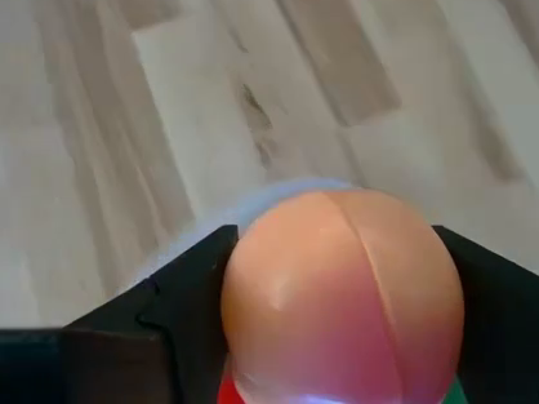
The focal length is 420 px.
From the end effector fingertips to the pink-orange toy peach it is 0.037 m.
